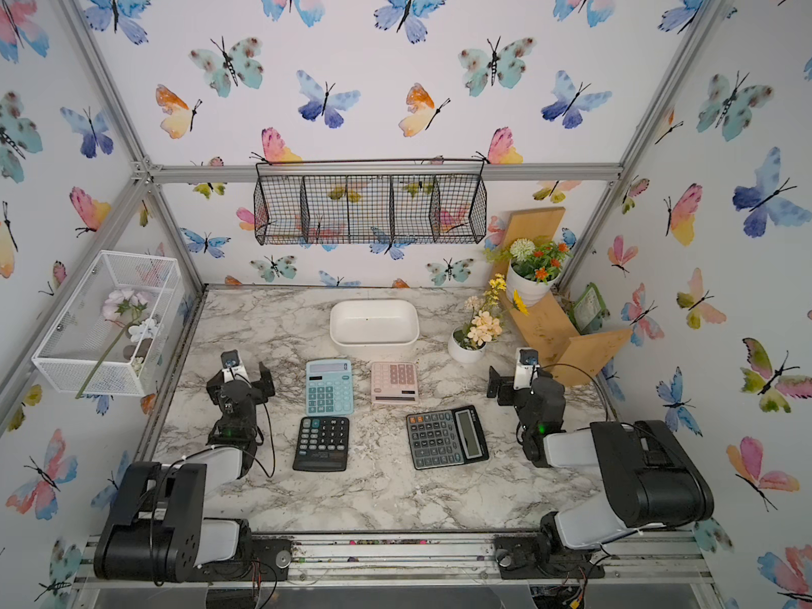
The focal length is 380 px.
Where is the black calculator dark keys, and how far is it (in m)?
(320, 443), 0.884 m
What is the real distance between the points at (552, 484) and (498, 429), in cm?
15.9
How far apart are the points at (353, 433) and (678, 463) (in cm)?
61.9
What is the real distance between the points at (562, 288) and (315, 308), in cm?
80.4
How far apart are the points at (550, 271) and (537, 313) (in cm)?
14.2
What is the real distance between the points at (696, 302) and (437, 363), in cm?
56.5
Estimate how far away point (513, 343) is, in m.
1.097
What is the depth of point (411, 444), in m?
0.898
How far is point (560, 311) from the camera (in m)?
1.091
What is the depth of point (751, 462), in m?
0.653
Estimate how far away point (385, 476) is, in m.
0.859
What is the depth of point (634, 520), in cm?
45.3
